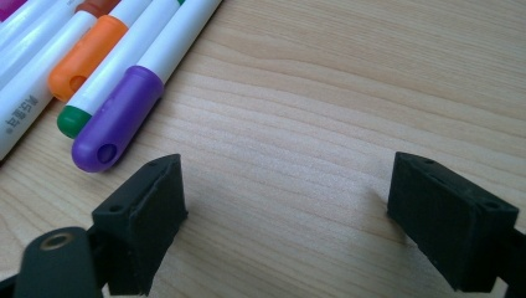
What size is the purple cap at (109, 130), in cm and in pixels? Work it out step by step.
Actual span ~ 4.6 cm
Edges: (82, 168), (153, 73)
Apparent span = sqrt((153 - 82)**2 + (168 - 73)**2) = 119 px
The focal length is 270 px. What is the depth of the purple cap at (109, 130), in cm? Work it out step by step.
Distance from the camera = focal length * actual span / apparent span = 270 * 4.6 / 119 = 10.4 cm
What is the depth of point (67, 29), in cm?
13.0
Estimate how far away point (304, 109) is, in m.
0.126
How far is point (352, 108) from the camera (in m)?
0.126
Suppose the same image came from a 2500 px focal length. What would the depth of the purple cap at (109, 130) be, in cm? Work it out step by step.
Distance from the camera = focal length * actual span / apparent span = 2500 * 4.6 / 119 = 96.6 cm
